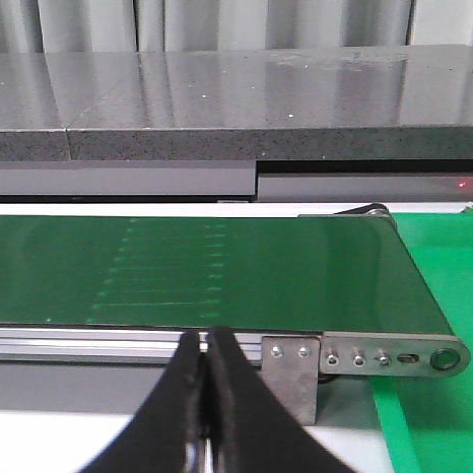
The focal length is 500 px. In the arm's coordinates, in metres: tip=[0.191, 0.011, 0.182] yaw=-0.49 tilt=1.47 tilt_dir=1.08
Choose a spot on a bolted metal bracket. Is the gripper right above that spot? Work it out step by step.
Bolted metal bracket: at (289, 357)
Spot straight below the gripper: below the image
Offset right in the image: about 0.046 m
Offset up in the image: about 0.140 m
Image right, in the arm's axes = (cos(yaw), sin(yaw)) = (cos(-0.49), sin(-0.49)) = (0.882, -0.471)
Image up, in the arm's axes = (-sin(yaw), cos(yaw)) = (0.471, 0.882)
Move = offset right * image right + offset up * image up = 0.046 * (0.882, -0.471) + 0.140 * (0.471, 0.882) = (0.107, 0.102) m
Target = tip + move = (0.191, 0.011) + (0.107, 0.102) = (0.298, 0.113) m
Length of the move = sqrt(0.107^2 + 0.102^2) = 0.148 m
Lined up (within 0.02 m)? 0.148 >= 0.02, so no
